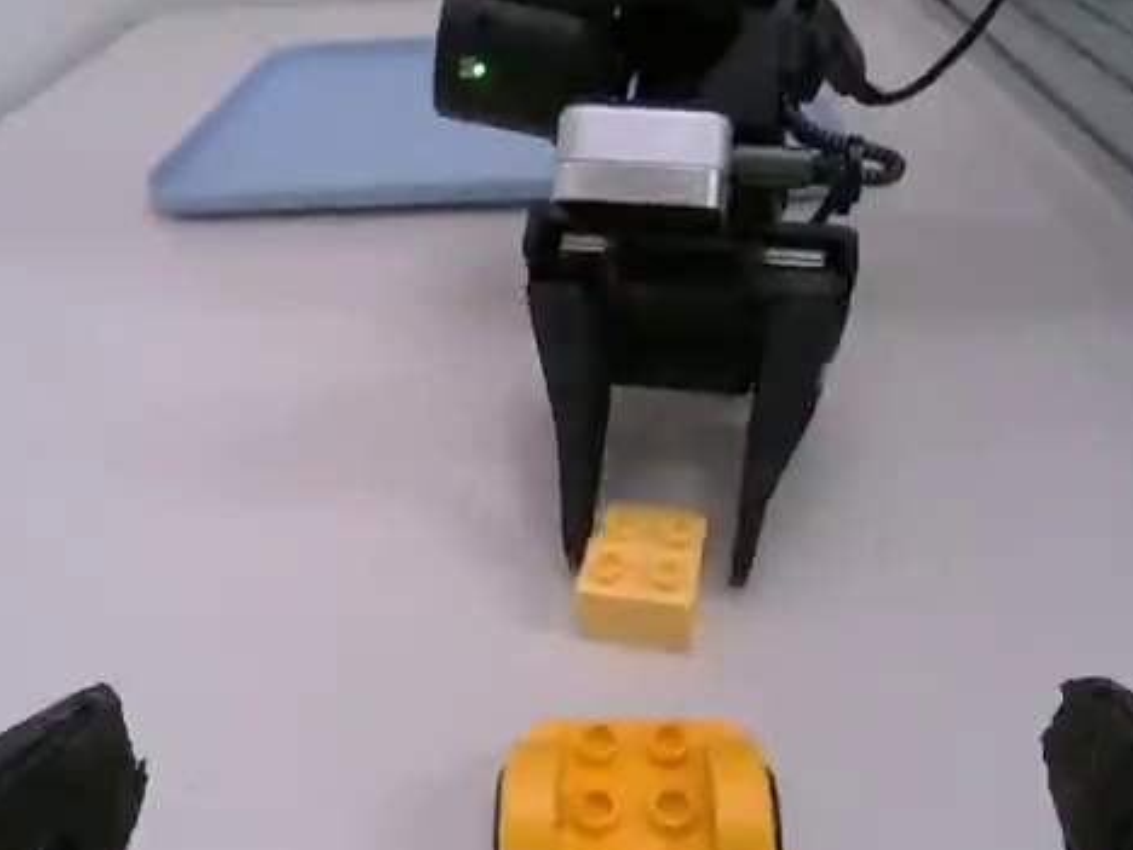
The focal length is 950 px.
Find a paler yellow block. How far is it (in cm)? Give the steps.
Pixel: (642, 575)
Endpoints: (631, 642), (648, 507)
Span in pixels = √((648 − 631)² + (642 − 507)²) = 136 px
Real span ≈ 3.8 cm
Distance = focal length × real span / span in pixels = 950 × 3.8 / 136 = 26.5 cm
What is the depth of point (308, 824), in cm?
22.2
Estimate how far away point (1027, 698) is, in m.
0.243
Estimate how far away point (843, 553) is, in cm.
28.6
